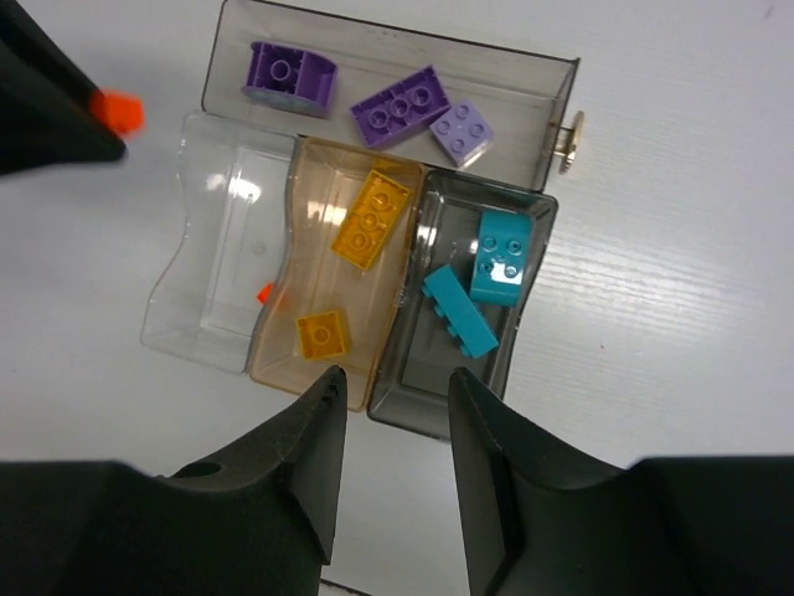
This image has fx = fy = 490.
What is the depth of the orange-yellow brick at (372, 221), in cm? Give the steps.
True span ≈ 3.2 cm
Endpoints: (349, 209), (390, 231)
Apparent span = √((390 − 349)² + (231 − 209)²) = 47 px
Depth = focal length × true span / apparent span = 490 × 3.2 / 47 = 33.4 cm
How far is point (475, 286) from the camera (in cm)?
31.5
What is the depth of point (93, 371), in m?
0.401
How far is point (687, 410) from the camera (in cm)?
33.7
